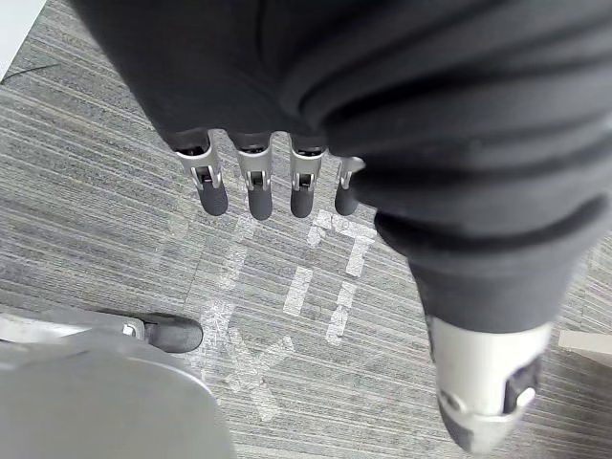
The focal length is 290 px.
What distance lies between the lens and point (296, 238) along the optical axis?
683 mm

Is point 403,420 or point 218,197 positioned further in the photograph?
point 403,420

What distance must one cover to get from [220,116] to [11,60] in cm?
76.8

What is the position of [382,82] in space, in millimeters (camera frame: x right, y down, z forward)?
(12, -27, 51)

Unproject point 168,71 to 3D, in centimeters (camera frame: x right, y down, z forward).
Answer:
(-3.6, -4.1, 7.1)

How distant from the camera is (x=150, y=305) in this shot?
1.912ft

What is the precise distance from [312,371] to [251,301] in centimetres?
22.1

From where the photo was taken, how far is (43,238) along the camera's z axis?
53.5cm

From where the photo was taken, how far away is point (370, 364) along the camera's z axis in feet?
2.380

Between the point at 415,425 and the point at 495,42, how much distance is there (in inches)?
36.06

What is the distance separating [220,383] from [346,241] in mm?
426

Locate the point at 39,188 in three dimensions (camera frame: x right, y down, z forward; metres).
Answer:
(-0.515, -0.091, 0.538)

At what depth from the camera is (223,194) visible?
163mm

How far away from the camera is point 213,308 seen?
0.619m

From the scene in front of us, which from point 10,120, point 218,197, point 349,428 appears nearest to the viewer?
point 218,197

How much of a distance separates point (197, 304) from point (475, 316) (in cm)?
62.8

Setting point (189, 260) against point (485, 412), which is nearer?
point (485, 412)

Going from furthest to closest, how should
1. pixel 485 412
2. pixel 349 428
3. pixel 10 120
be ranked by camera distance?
pixel 349 428 > pixel 10 120 > pixel 485 412

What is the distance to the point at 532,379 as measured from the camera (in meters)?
0.069

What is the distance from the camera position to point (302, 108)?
0.226 ft

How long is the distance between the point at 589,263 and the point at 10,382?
1.426m

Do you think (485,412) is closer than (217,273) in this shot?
Yes

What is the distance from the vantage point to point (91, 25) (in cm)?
6.2
